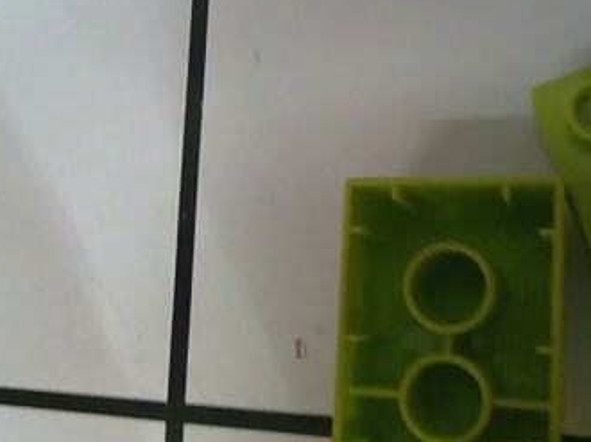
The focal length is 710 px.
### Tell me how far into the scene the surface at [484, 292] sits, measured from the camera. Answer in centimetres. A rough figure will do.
~11 cm.

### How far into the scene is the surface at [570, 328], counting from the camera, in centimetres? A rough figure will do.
~11 cm.

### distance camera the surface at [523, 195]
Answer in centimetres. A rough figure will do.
~10 cm.

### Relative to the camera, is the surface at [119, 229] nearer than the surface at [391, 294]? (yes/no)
No.

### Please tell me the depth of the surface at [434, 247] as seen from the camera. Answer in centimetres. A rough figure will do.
~10 cm.

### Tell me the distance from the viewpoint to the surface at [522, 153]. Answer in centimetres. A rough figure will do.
~12 cm.

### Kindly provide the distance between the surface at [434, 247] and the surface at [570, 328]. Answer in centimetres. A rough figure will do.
~3 cm.

